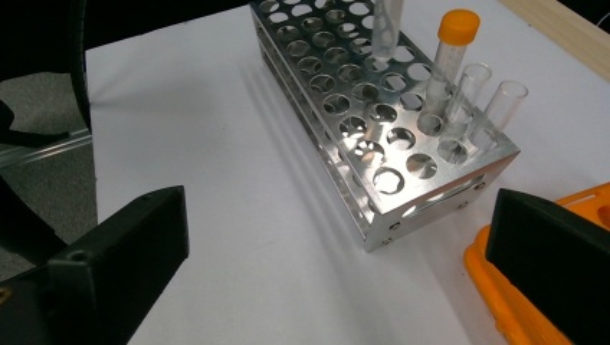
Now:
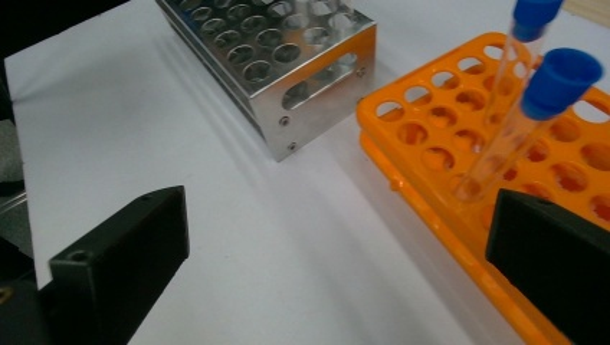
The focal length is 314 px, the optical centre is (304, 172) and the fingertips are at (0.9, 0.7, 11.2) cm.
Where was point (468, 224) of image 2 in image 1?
out of view
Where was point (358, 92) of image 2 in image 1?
[466, 199]
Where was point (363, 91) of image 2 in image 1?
[471, 199]
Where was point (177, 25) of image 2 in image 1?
[275, 62]
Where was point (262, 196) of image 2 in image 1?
[348, 288]
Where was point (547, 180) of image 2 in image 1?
out of view
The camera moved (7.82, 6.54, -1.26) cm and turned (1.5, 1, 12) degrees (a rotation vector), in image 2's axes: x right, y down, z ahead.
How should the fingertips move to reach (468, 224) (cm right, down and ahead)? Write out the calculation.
In image 1: out of view, so can't triangulate
Depth ≈ 15.6 cm
Right of the camera = (x - centre x) · depth / focal length = (468 - 304) · 15.6 / 314 = 8.1 cm
Down from the camera = (y - centre y) · depth / focal length = (224 - 172) · 15.6 / 314 = 2.6 cm
Offset = (right, down, depth) - fingertips = (8.1, 2.6, 15.6) - (0.9, 0.7, 11.2) = (7.2, 1.9, 4.4) cm
Would closing now pinch that exact spot? no
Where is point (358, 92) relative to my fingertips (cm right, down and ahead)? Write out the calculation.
In image 1: (466, 199)
Lens distortion: small
Without the rotation = (466, 199) rotated by (-1.5, -1, -12) degrees = (462, 173)
Disparity in x = 462 - 358 = 104 px
Pixels from centre = 462 - 304 = 158 px
Depth = (focal length · move right - pixels from centre · move ahead) / disparity = (314 · 7.82 - 158 · (-1.26)) / 104 = (2455.48 - (-199.08)) / 104 = 2654.56 / 104 = 25.5 cm
Right of the camera = (x - centre x) · depth / focal length = (358 - 304) · 25.5 / 314 = 4.4 cm
Down from the camera = (y - centre y) · depth / focal length = (92 - 172) · 25.5 / 314 = -6.5 cm
Offset = (right, down, depth) - fingertips = (4.4, -6.5, 25.5) - (0.9, 0.7, 11.2) = (3.5, -7.2, 14.3) cm
Would closing now pinch that exact spot? no
